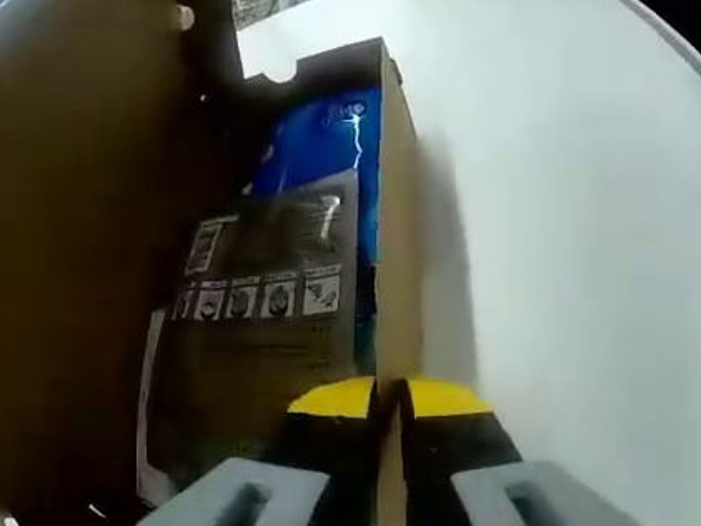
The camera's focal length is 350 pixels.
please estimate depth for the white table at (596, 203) 18.7 cm
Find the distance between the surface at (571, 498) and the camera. 4.6 cm
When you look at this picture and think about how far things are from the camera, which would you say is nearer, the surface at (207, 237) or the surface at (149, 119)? the surface at (149, 119)
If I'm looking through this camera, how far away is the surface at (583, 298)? 16.9 cm
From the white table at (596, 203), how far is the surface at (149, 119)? 27.9 cm
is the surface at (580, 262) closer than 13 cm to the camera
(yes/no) no
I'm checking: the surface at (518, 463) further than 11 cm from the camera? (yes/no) no
